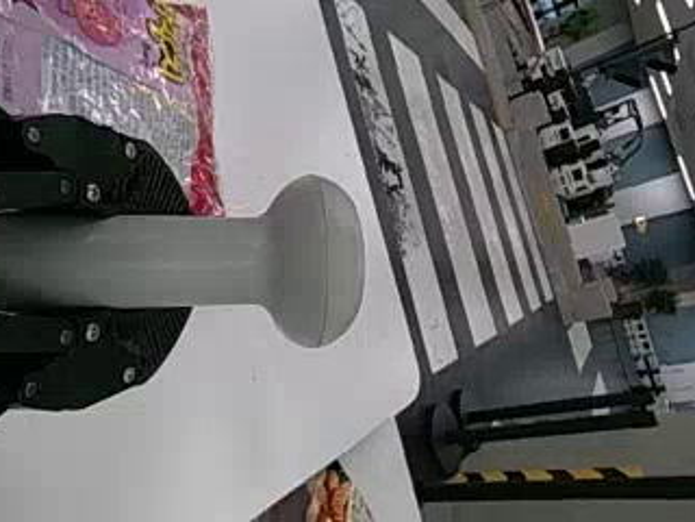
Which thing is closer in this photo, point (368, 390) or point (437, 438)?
point (368, 390)

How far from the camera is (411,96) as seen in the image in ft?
10.956

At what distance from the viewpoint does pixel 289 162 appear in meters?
0.465

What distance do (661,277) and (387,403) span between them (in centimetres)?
1428.9

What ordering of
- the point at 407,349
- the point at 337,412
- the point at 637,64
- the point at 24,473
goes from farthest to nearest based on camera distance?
the point at 637,64
the point at 407,349
the point at 337,412
the point at 24,473

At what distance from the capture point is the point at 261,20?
49.4cm

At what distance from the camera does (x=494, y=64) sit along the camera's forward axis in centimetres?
629.7

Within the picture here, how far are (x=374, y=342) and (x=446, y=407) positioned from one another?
1.988m

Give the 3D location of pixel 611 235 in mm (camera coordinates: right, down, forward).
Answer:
(4392, -419, 7932)

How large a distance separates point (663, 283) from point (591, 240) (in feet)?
19.534

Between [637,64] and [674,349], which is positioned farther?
[674,349]

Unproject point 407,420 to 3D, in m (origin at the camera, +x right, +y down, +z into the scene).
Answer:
(0.258, 0.695, 2.060)

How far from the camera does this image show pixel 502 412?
2.479 metres

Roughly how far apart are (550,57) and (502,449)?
26.028 ft

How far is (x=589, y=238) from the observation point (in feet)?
26.152

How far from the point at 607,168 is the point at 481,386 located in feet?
24.539

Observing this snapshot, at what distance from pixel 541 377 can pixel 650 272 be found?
10218 mm

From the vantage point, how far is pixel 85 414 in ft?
0.803

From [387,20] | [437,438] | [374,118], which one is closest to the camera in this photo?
[437,438]

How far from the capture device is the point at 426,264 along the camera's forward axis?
2727 millimetres

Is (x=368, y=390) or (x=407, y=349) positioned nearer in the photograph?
(x=368, y=390)

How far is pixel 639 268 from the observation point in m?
12.550

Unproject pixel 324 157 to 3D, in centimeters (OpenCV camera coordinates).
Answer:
(-2.6, -11.5, 52.4)
